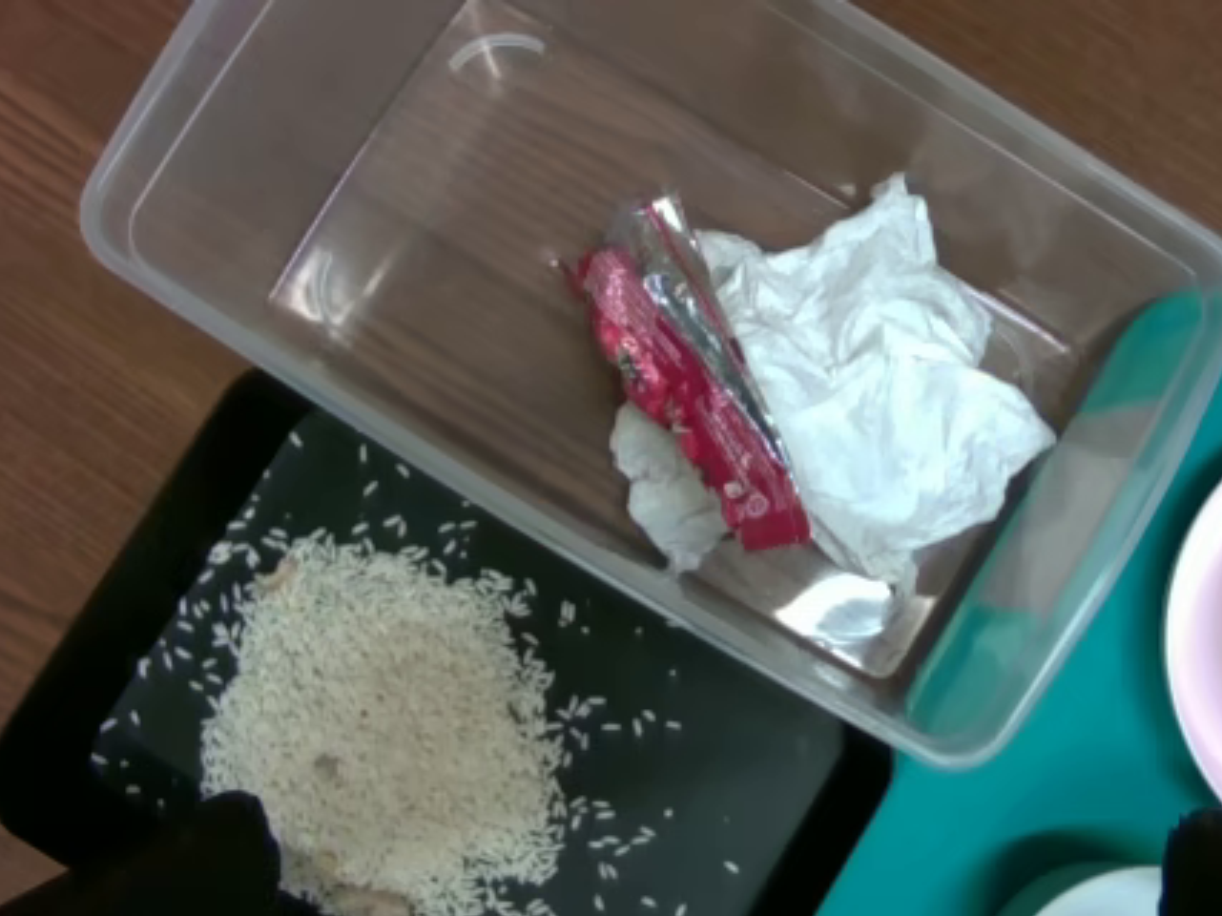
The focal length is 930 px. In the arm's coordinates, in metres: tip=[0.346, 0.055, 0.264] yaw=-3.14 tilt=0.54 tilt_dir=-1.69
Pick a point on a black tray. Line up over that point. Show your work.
Black tray: pixel (124, 719)
Where the gripper would land: (669, 658)
Gap right in the picture ≈ -0.205 m
Gap up in the picture ≈ -0.026 m
Picture right, in the arm's axes = (cos(yaw), sin(yaw)) = (cos(-3.14), sin(-3.14)) = (-1.000, -0.002)
Picture up, in the arm's axes = (-sin(yaw), cos(yaw)) = (0.002, -1.000)
Move = gap right × picture right + gap up × picture up = -0.205 × (-1.000, -0.002) + (-0.026) × (0.002, -1.000) = (0.205, 0.026) m
Target = tip + move = (0.346, 0.055) + (0.205, 0.026) = (0.551, 0.081) m
Length of the move = √(0.205² + 0.026²) = 0.207 m
Lined up to begin with (within 0.02 m)? 0.207 ≥ 0.02, so no
